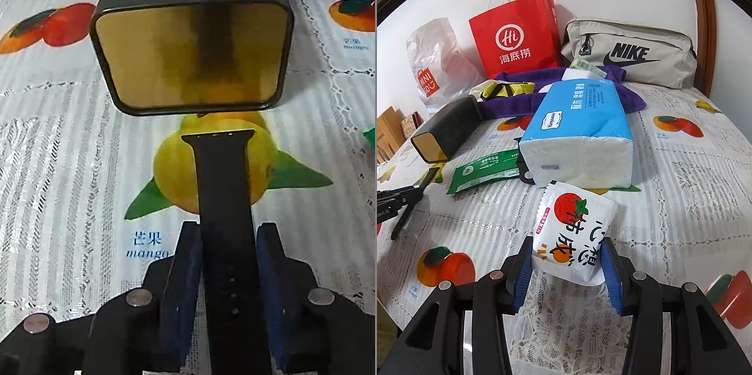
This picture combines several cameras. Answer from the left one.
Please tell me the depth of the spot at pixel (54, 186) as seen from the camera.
roughly 14.7 centimeters
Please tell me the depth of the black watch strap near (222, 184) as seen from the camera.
roughly 13.8 centimeters
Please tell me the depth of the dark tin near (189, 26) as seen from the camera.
roughly 11.6 centimeters
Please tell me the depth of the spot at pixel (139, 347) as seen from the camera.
roughly 7.3 centimeters
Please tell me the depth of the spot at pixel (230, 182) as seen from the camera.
roughly 13.8 centimeters
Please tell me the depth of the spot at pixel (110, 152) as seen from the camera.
roughly 15.4 centimeters
